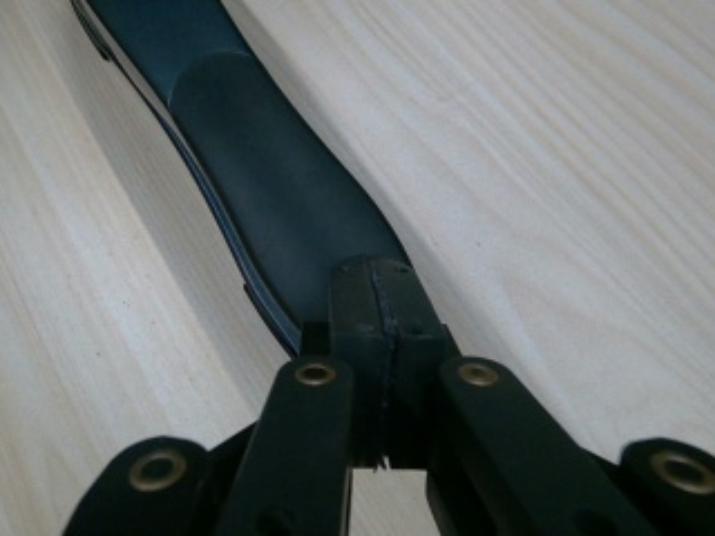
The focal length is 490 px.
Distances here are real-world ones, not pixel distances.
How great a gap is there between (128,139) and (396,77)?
12.0 cm

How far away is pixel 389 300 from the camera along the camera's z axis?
0.088m

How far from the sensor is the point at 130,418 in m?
0.174

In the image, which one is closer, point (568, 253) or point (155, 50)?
point (155, 50)

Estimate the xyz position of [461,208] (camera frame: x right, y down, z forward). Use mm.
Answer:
(41, -23, 195)

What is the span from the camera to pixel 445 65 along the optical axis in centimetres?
21.3

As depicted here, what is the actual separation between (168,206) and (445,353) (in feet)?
0.507

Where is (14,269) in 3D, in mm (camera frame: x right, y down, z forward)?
(-141, 0, 190)

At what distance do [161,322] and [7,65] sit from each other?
0.150 m

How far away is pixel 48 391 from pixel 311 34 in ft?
0.610

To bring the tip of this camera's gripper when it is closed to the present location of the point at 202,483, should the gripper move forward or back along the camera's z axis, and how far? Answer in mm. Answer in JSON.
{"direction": "back", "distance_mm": 60}

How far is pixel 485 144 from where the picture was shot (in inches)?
7.97

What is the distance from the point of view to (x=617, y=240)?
0.627 feet

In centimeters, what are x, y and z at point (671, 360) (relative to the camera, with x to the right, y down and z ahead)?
(11.1, 3.3, 17.9)

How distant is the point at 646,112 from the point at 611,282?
76 mm

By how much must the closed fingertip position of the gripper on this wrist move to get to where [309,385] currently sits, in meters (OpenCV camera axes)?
(-0.008, 0.010, -0.045)

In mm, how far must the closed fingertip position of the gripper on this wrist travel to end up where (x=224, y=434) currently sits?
94

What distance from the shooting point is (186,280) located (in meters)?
0.188

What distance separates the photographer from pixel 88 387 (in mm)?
177

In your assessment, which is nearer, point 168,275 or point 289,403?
point 289,403

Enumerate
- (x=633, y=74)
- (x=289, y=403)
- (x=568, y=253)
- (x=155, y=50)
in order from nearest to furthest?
(x=289, y=403) → (x=155, y=50) → (x=568, y=253) → (x=633, y=74)

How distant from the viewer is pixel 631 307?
0.184 meters

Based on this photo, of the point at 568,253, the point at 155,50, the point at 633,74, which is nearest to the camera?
the point at 155,50

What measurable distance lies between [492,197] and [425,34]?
0.270 ft

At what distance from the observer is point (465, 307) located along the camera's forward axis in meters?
0.184

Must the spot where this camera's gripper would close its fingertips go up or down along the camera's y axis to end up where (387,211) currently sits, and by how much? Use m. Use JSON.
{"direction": "up", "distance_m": 0.029}

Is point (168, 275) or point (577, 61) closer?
point (168, 275)
